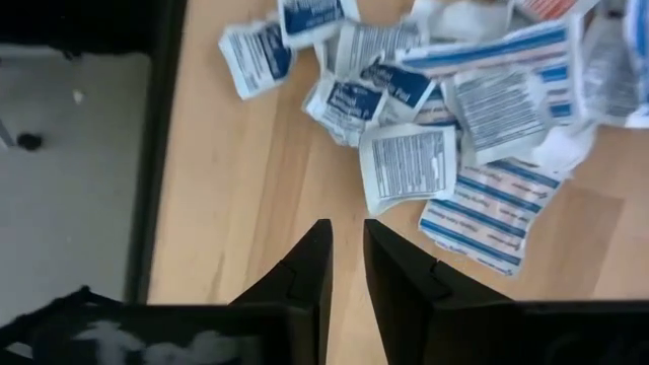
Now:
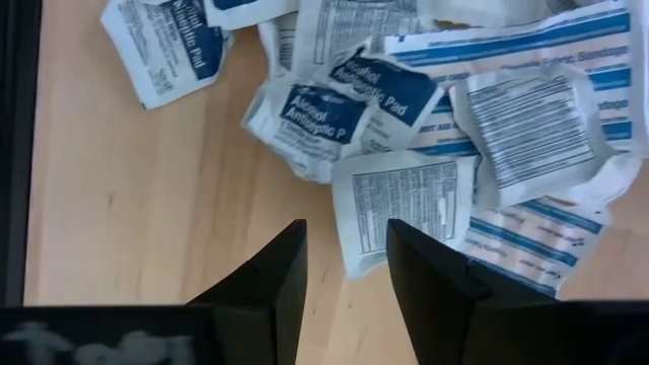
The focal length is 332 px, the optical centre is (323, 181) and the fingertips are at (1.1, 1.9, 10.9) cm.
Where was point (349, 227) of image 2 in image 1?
[370, 177]
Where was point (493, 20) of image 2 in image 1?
[472, 37]
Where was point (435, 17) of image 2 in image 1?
[432, 36]
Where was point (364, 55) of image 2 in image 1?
[381, 62]
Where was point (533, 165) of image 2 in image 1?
[500, 135]
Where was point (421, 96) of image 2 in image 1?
[419, 88]
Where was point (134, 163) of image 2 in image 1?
[231, 137]
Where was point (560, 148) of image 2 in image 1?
[519, 122]
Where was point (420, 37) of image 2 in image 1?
[421, 49]
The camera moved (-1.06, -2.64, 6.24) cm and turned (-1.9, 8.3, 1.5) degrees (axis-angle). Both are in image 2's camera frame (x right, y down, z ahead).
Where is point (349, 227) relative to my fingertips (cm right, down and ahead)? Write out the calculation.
Same point in image 1: (370, 177)
Lens distortion: small
With the camera's turn undone = (370, 177) rotated by (1.9, -8.3, -1.5) degrees = (321, 165)
Disparity in y = 165 - 227 = -62 px
Pixels from centre = 165 - 181 = -16 px
Depth = (focal length × move down - pixels from centre × move ahead) / disparity = (332 × (-2.64) - (-16) × 6.24) / (-62) = (-876.48 - (-99.84)) / (-62) = -776.64 / (-62) = 12.5 cm
Right of the camera = (x - centre x) × depth / focal length = (349 - 323) × 12.5 / 332 = 1.0 cm
Down from the camera = (y - centre y) × depth / focal length = (227 - 181) × 12.5 / 332 = 1.7 cm
From the fingertips = (right, down, depth) - fingertips = (1.0, 1.7, 12.5) - (1.1, 1.9, 10.9) = (-0.1, -0.2, 1.6) cm
Between the fingers? no
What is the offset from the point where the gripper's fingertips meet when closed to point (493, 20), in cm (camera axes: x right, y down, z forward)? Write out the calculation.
Same point in image 1: (472, 37)
Lens distortion: small
With the camera's turn undone = (472, 37) rotated by (1.9, -8.3, -1.5) degrees = (415, 28)
Disparity in x = 415 - 493 = -78 px
Pixels from centre = 415 - 323 = 92 px
Depth = (focal length × move right - pixels from centre × move ahead) / disparity = (332 × (-1.06) - 92 × 6.24) / (-78) = (-351.92 - 574.08) / (-78) = -926 / (-78) = 11.9 cm
Right of the camera ≈ 6.2 cm
Down from the camera ≈ -5.9 cm
From the fingertips = (right, down, depth) - fingertips = (6.2, -5.9, 11.9) - (1.1, 1.9, 10.9) = (5.1, -7.8, 1.0) cm
Between the fingers? no
